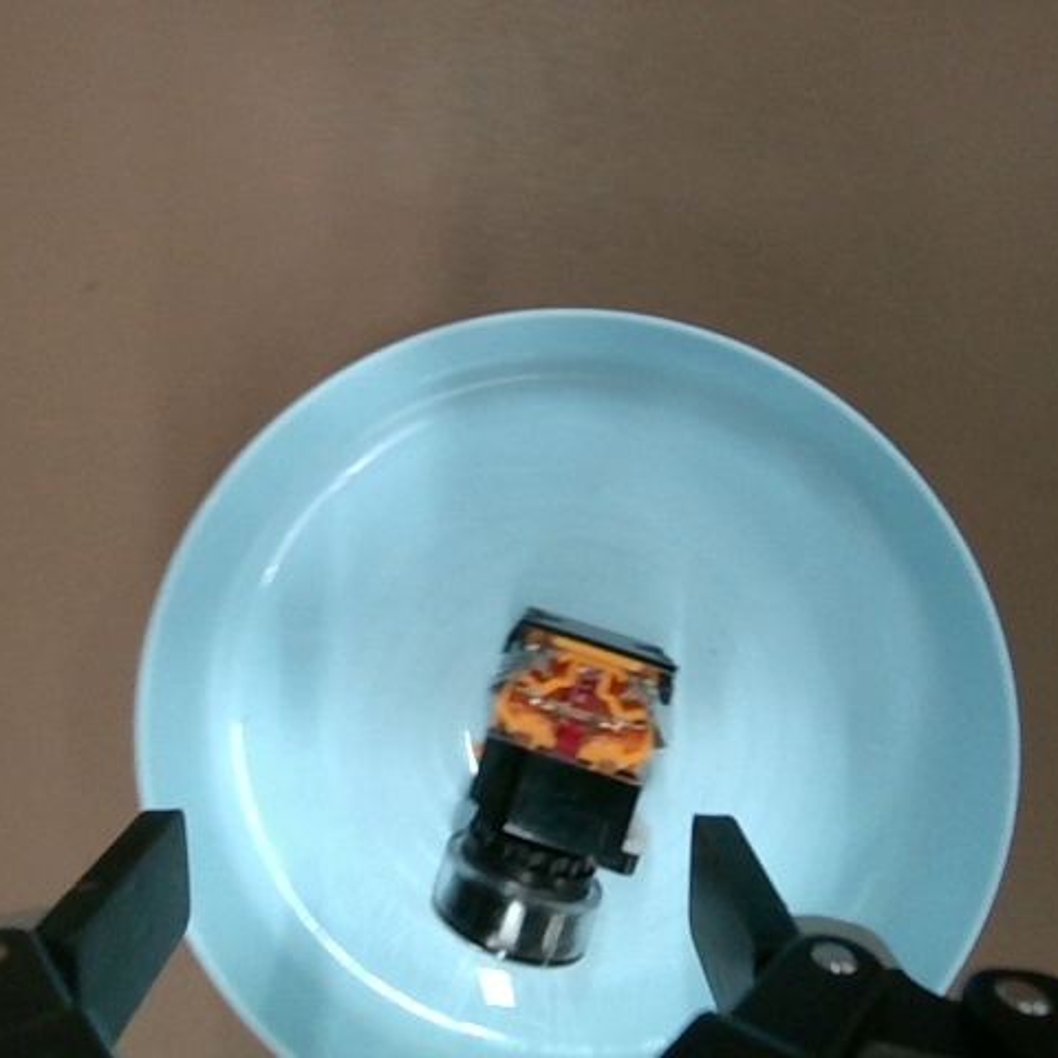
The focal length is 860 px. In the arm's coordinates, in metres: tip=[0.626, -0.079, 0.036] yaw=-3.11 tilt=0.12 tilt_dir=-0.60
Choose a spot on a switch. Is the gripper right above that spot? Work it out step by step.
Switch: pixel (563, 759)
Where the gripper would land: (449, 839)
Gap right in the picture ~ 0.024 m
Gap up in the picture ~ 0.017 m
Picture right, in the arm's axes = (cos(yaw), sin(yaw)) = (cos(-3.11), sin(-3.11)) = (-1.000, -0.032)
Picture up, in the arm's axes = (-sin(yaw), cos(yaw)) = (0.032, -1.000)
Move = gap right * picture right + gap up * picture up = 0.024 * (-1.000, -0.032) + 0.017 * (0.032, -1.000) = (-0.023, -0.018) m
New position = tip + move = (0.626, -0.079) + (-0.023, -0.018) = (0.603, -0.097) m
Distance to move = sqrt((-0.023)**2 + (-0.018)**2) = 0.029 m
Lined up (within 0.02 m)? 0.029 >= 0.02, so no
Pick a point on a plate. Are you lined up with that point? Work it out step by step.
Plate: pixel (419, 532)
Where the gripper would land: (449, 839)
Gap right in the picture ~ -0.009 m
Gap up in the picture ~ 0.063 m
Picture right, in the arm's axes = (cos(yaw), sin(yaw)) = (cos(-3.11), sin(-3.11)) = (-1.000, -0.032)
Picture up, in the arm's axes = (-sin(yaw), cos(yaw)) = (0.032, -1.000)
Move = gap right * picture right + gap up * picture up = -0.009 * (-1.000, -0.032) + 0.063 * (0.032, -1.000) = (0.011, -0.063) m
New position = tip + move = (0.626, -0.079) + (0.011, -0.063) = (0.637, -0.142) m
Distance to move = sqrt(0.011**2 + (-0.063)**2) = 0.064 m
Lined up (within 0.02 m)? 0.064 >= 0.02, so no
